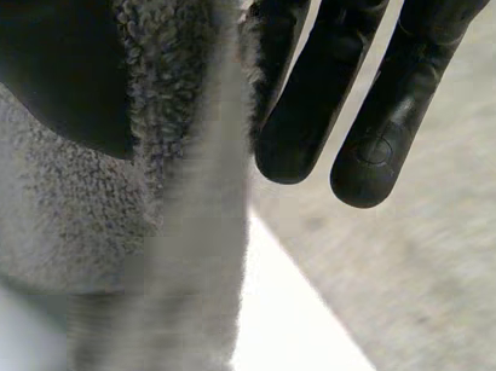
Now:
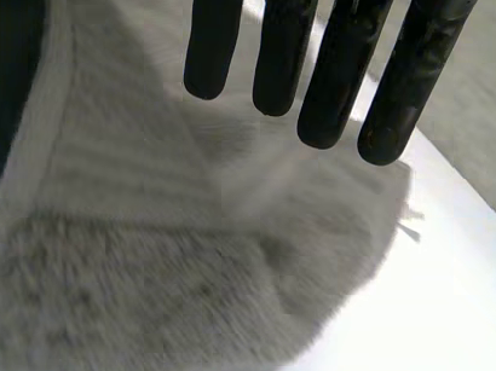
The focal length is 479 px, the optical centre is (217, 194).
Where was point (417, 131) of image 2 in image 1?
[305, 282]
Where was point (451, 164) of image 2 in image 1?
[330, 312]
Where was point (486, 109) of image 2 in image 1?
[355, 272]
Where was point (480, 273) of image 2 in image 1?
out of view
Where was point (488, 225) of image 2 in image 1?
[351, 368]
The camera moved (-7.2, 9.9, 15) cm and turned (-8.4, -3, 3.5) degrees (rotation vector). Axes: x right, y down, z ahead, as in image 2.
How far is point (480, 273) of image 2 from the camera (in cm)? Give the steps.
Match in image 1: out of view, so can't triangulate
Depth ≈ 47.1 cm
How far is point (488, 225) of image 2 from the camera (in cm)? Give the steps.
Match in image 1: (351, 368)
Lens distortion: small
Without the rotation = (351, 368) rotated by (8.4, 3, -3.5) degrees = (381, 285)
Parallax in x = 381 - 488 = -107 px
Pixels from centre = 381 - 217 = 164 px
Depth = (focal length × move right - pixels from centre × move ahead) / parallax = (479 × (-7.2) - 164 × 15) / (-107) = (-3448.8 - 2460) / (-107) = -5908.8 / (-107) = 55.2 cm
